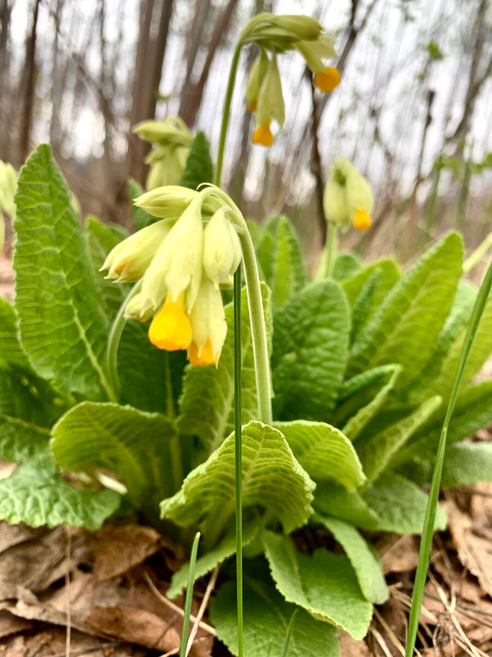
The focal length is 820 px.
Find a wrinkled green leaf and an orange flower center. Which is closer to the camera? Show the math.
Wrinkled green leaf: pixel (57, 282), depth: about 23.3 cm
Orange flower center: pixel (171, 326), depth: about 17.4 cm
Compare the depths: 17.4 < 23.3
Closer: orange flower center
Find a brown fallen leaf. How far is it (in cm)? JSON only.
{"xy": [123, 548], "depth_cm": 24.5}
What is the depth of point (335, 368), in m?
0.25
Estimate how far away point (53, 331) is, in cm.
23.6
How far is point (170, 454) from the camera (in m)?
0.27
